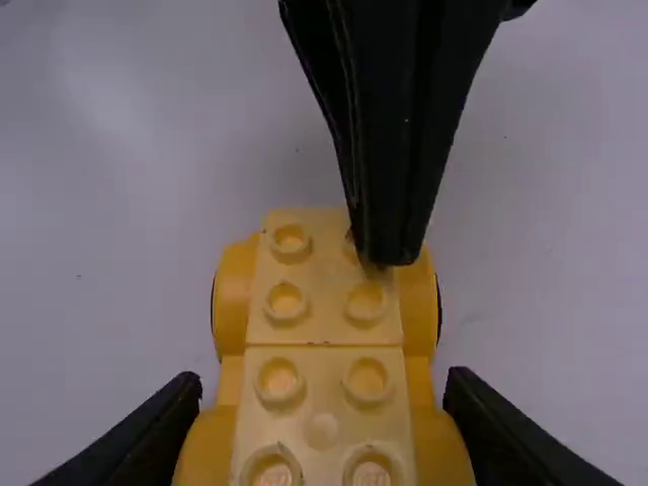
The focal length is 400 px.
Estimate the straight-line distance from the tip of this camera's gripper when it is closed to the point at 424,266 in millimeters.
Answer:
39

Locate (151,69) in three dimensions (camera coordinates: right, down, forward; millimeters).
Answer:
(-101, -104, 229)

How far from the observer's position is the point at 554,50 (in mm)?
238

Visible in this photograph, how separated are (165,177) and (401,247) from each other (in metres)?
0.130

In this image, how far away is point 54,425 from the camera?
4.31 inches

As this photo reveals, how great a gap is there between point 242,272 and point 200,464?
40mm

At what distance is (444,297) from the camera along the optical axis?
0.133 metres

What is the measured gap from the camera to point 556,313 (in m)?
0.129

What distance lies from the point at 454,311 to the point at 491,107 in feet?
0.408

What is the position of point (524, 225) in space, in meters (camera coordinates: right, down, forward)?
(0.077, -0.009, 0.153)

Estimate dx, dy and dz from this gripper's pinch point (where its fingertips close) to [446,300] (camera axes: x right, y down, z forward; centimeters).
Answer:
(4.0, -1.7, 3.8)

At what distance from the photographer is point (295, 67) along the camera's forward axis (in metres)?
0.228

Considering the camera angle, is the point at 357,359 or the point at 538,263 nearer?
the point at 357,359

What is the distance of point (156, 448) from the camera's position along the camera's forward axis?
0.222ft

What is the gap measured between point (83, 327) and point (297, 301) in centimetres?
8.8

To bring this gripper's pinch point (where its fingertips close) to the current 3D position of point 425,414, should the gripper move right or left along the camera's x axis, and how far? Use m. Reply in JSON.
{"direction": "right", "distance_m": 0.019}

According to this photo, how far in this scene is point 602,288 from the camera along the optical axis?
0.135 meters

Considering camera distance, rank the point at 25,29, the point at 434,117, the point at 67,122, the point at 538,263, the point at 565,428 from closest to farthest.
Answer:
the point at 434,117 < the point at 565,428 < the point at 538,263 < the point at 67,122 < the point at 25,29

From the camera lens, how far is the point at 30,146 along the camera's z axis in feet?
0.610

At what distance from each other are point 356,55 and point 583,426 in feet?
0.370

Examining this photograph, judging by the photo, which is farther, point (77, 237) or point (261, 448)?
point (77, 237)

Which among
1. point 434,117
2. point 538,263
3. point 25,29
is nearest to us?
point 434,117

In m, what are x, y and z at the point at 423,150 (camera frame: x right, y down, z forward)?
(0.017, -0.016, 0.067)

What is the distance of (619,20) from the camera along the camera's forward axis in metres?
0.262

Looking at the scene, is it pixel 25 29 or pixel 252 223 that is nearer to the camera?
pixel 252 223

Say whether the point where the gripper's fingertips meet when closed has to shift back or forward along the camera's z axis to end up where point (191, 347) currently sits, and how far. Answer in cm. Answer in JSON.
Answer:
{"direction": "forward", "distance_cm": 2.9}

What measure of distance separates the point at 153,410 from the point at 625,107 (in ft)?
0.807
